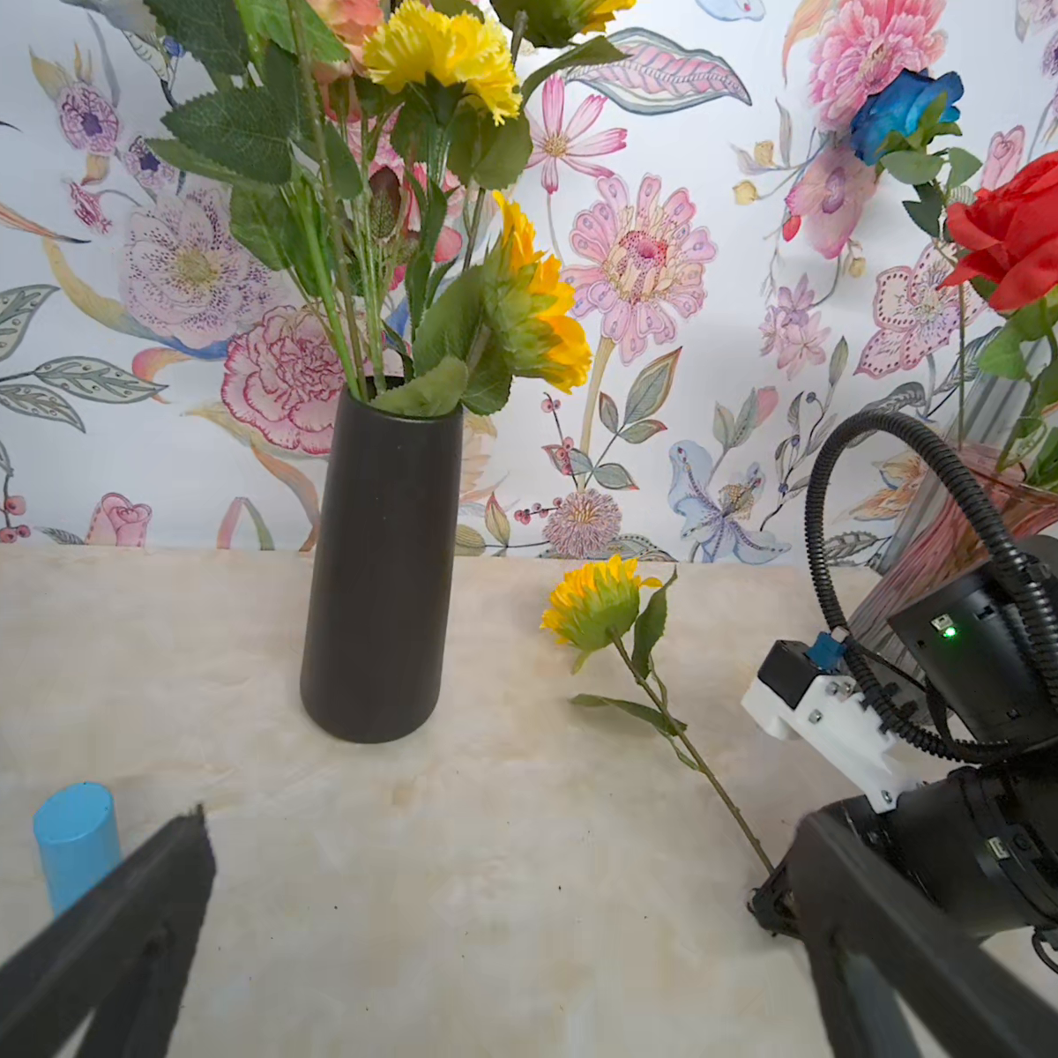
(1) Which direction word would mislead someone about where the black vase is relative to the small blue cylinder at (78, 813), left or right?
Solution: left
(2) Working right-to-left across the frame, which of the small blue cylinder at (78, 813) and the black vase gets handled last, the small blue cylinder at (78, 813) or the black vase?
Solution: the small blue cylinder
